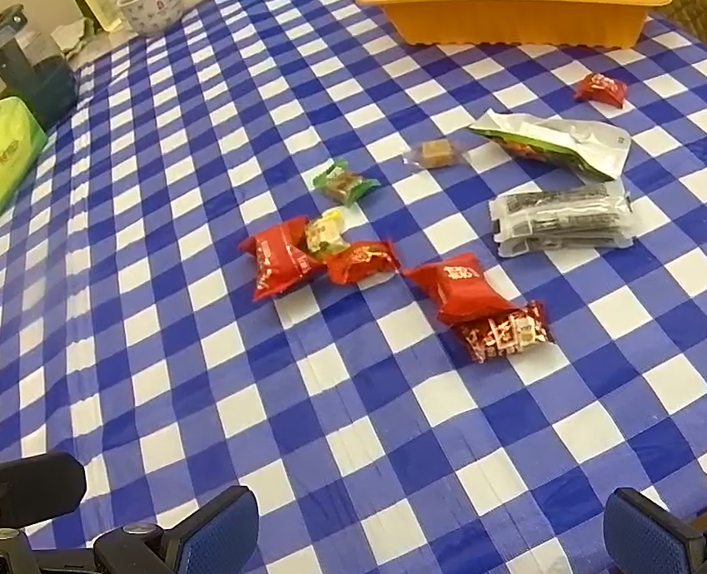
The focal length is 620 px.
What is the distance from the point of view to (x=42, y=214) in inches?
23.42

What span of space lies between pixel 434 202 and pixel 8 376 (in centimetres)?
36.7

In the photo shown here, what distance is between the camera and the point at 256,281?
0.429m

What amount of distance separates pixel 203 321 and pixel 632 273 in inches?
11.12

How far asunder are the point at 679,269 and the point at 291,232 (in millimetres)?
252

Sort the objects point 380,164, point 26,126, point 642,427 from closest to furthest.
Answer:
point 642,427 < point 380,164 < point 26,126

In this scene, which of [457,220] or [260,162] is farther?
[260,162]

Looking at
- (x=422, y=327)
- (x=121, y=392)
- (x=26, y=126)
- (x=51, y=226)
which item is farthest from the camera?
(x=26, y=126)

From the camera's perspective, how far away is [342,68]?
1.904 feet

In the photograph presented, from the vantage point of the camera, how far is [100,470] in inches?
14.43

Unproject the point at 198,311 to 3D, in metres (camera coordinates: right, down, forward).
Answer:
(-0.110, 0.016, 0.431)

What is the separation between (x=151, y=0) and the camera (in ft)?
2.492

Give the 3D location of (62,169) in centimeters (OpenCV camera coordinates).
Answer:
(-33.0, -13.7, 64.0)

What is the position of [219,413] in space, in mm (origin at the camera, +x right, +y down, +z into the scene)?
(-83, 75, 370)

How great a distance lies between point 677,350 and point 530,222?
11.6 centimetres

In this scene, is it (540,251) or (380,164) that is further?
(380,164)

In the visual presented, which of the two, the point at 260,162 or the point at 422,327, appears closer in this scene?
the point at 422,327

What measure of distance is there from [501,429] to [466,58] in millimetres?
364

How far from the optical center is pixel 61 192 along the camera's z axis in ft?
1.990

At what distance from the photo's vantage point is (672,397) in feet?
0.955

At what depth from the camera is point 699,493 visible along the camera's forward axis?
26.2 cm

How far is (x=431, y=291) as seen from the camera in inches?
14.53

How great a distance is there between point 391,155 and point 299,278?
13.8 cm
